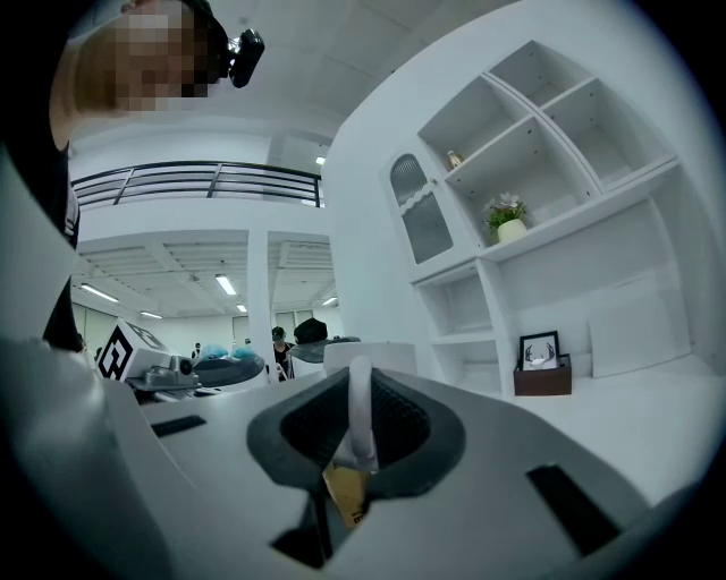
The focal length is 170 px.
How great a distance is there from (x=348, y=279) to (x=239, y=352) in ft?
3.906

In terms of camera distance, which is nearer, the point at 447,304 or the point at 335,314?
the point at 447,304

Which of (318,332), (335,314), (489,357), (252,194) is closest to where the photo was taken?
(489,357)

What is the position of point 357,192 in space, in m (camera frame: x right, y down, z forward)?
(-0.069, -0.932, 1.548)

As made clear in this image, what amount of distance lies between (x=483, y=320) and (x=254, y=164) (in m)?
3.446

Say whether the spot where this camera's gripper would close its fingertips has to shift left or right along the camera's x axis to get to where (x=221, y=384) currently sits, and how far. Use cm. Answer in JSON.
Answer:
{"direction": "left", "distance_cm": 64.8}

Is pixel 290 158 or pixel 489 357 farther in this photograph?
pixel 290 158

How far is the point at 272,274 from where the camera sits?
325.0 centimetres

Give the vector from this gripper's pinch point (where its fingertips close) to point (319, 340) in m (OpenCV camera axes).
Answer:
(-0.345, 0.360, 1.155)

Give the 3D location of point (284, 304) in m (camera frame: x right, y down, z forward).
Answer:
(-2.554, 0.544, 5.098)

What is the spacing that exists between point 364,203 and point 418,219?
3.130 ft

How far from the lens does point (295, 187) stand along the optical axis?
2403mm

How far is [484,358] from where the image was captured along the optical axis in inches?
25.68

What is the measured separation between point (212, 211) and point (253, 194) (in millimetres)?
789

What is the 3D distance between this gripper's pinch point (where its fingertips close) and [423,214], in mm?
674

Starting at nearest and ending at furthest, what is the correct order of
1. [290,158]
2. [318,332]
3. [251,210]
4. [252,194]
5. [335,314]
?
[318,332]
[251,210]
[252,194]
[290,158]
[335,314]

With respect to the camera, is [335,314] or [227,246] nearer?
[227,246]

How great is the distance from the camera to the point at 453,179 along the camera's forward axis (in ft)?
1.781

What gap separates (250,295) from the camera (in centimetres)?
150.1

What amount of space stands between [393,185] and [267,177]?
8.240ft

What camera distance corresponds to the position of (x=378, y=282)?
4.373ft

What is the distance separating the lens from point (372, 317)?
1.416 meters

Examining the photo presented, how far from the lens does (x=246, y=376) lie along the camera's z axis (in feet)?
2.231

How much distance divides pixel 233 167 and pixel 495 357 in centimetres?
361.7

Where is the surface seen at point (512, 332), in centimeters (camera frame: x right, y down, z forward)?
(54.4, 16.9, 50.7)

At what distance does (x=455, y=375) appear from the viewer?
672 millimetres

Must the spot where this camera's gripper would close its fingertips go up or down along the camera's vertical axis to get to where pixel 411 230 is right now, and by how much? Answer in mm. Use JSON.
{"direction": "up", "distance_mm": 294}
